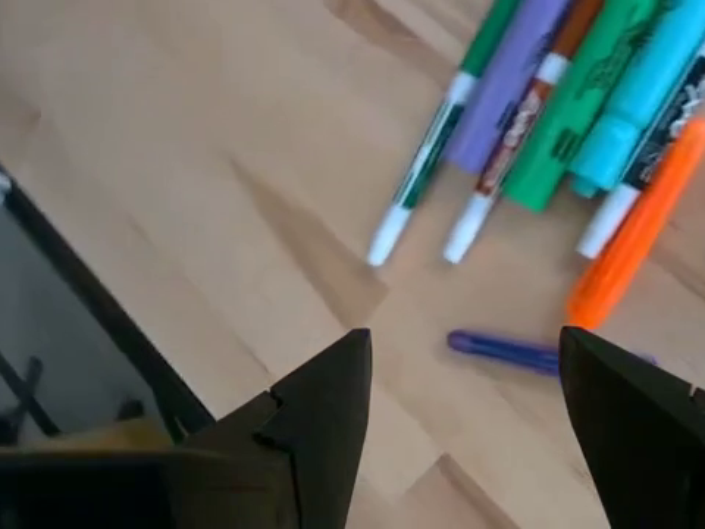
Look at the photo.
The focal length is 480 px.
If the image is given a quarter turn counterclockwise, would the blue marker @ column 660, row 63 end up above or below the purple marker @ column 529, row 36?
above
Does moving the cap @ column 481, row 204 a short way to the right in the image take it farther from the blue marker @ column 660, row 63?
no
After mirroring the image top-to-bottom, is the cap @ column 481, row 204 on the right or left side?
right
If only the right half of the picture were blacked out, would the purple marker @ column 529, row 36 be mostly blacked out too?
yes
